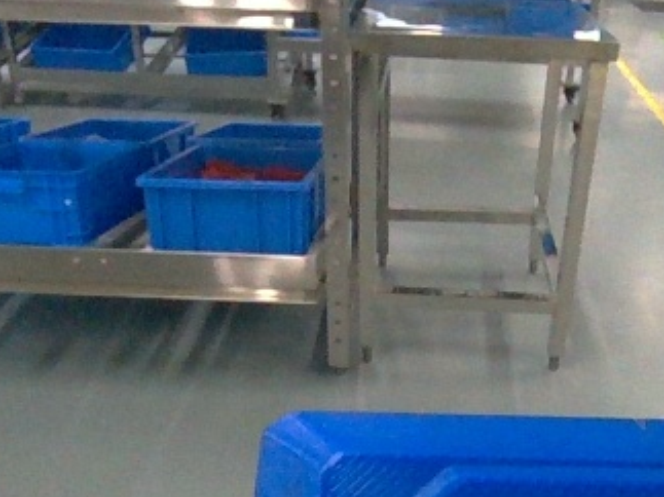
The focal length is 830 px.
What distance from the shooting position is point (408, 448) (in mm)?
66

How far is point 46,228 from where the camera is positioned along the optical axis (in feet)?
6.100

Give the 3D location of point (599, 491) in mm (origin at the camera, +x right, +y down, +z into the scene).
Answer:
(22, 20, 63)

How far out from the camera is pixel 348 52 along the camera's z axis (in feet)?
5.736

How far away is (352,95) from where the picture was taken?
2010 millimetres

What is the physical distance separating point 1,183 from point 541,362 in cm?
130.5

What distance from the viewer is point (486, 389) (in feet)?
6.408

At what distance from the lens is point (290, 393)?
6.403ft

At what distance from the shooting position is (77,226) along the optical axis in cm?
185.2

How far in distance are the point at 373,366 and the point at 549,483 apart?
6.617 ft

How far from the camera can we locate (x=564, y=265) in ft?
6.258

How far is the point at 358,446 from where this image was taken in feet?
0.216

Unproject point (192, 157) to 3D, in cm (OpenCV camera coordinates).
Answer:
(-33.1, -21.4, 210.6)

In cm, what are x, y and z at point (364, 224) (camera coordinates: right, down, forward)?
(7.9, -5.0, 193.2)
